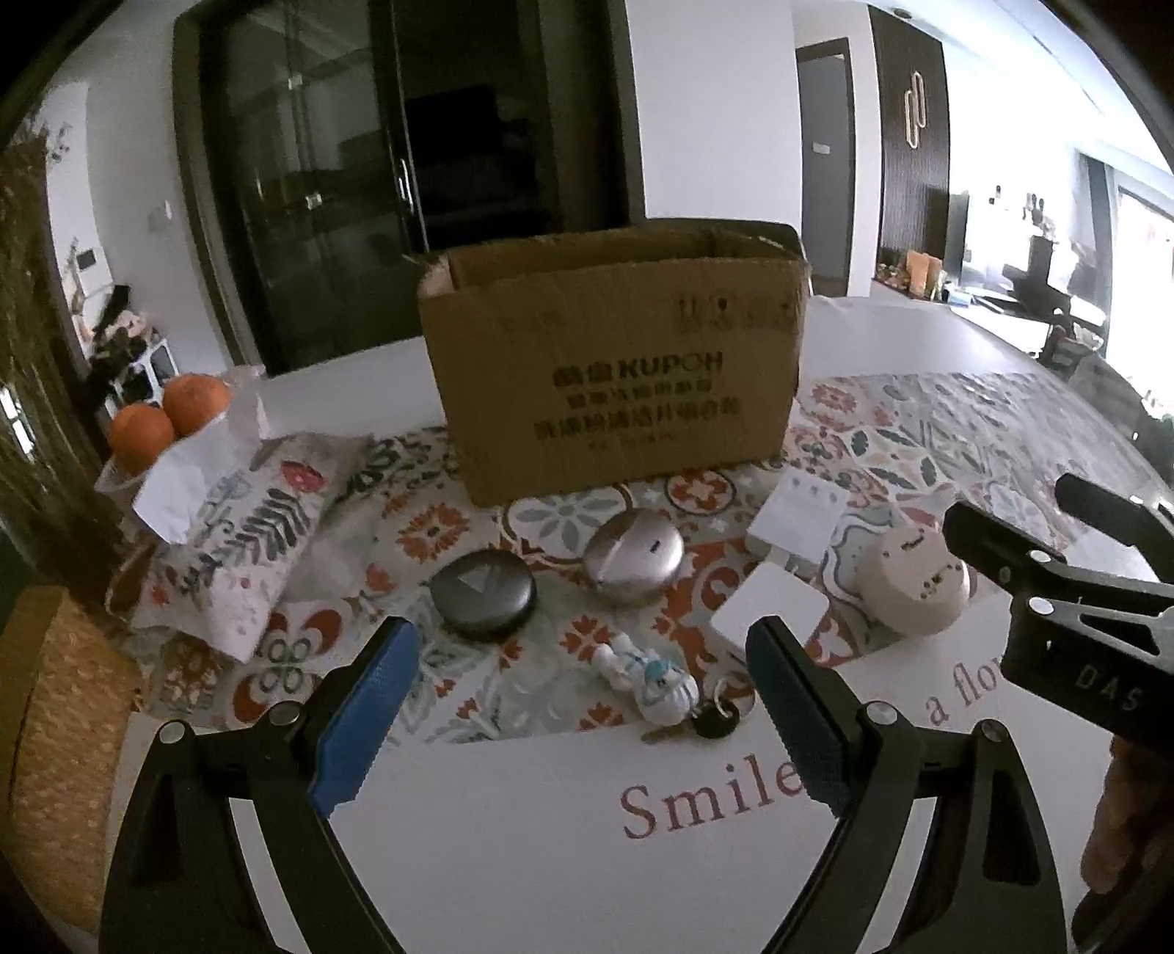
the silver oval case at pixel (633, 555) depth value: 23.0cm
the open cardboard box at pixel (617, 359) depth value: 24.6cm
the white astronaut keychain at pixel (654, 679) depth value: 17.9cm
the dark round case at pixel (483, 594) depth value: 22.2cm
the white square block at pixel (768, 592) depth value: 20.8cm
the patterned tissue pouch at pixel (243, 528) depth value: 23.4cm
